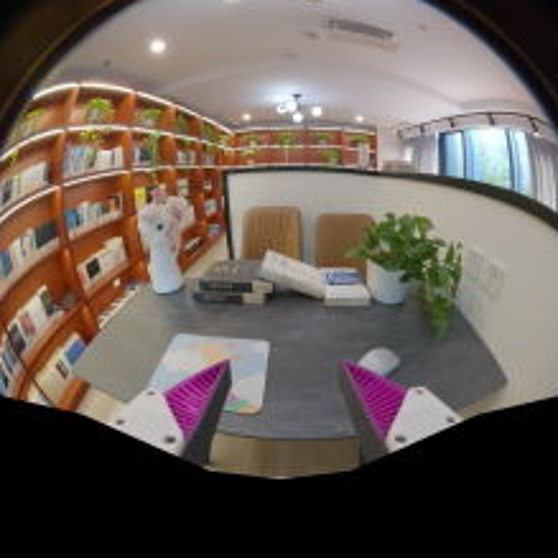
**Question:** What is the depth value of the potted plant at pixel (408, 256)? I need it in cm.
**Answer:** 48.2 centimetres

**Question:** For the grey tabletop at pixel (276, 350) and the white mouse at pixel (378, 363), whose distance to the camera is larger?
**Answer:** the grey tabletop

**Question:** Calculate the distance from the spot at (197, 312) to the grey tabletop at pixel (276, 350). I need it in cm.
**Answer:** 28.4 centimetres

